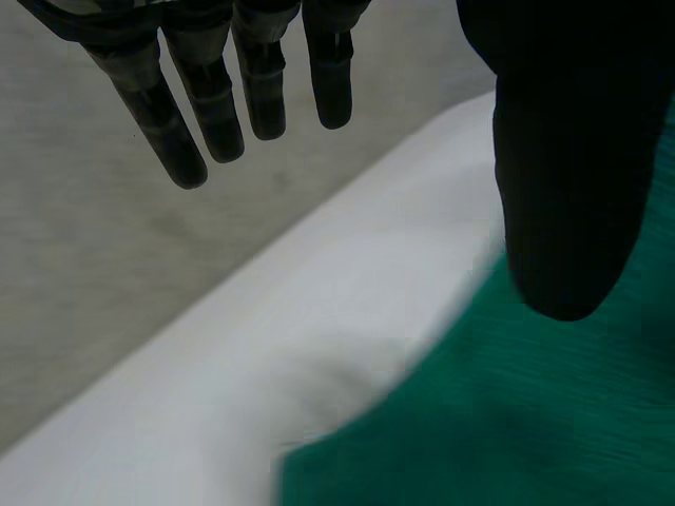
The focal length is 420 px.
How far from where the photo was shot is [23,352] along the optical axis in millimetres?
447

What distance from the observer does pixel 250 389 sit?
12.86 inches

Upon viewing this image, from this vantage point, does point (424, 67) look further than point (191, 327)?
Yes

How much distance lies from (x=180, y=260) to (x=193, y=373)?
0.677 ft

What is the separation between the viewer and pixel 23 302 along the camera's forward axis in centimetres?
44.8

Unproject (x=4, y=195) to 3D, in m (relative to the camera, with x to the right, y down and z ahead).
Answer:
(-0.359, -0.066, 0.441)

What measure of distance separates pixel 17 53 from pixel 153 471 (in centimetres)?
46.5

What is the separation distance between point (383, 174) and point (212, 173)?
269mm

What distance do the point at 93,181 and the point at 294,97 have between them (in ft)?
1.077

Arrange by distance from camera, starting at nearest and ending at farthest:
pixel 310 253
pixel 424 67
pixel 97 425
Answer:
1. pixel 97 425
2. pixel 310 253
3. pixel 424 67

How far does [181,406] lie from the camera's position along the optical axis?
34.9cm

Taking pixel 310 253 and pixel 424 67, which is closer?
pixel 310 253

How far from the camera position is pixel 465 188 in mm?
486

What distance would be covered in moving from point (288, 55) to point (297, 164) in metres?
0.176

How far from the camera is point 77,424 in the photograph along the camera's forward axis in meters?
0.412

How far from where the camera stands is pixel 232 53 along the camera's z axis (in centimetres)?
59.8

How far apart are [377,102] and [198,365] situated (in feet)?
1.908

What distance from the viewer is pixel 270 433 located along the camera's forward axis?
27.7 centimetres

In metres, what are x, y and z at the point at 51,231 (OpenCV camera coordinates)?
(-0.326, -0.029, 0.465)

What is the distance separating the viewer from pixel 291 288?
453mm

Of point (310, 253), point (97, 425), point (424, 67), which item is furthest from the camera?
point (424, 67)

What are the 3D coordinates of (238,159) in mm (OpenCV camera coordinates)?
(-146, -142, 605)

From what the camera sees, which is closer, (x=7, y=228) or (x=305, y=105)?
(x=7, y=228)
